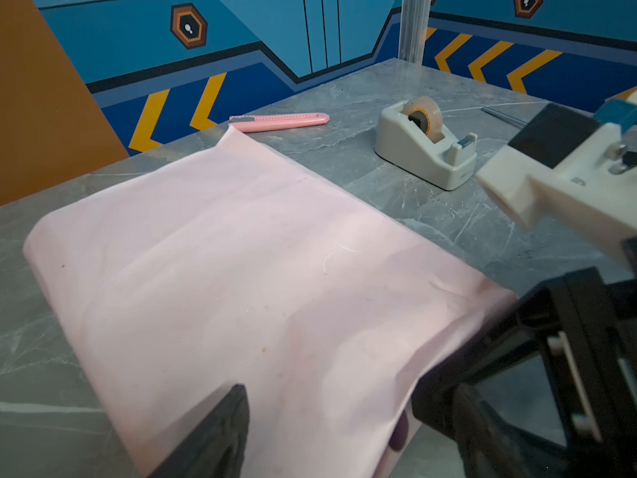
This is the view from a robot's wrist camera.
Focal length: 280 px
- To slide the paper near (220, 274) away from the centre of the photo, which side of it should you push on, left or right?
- right
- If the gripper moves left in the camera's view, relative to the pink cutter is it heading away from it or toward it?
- toward it
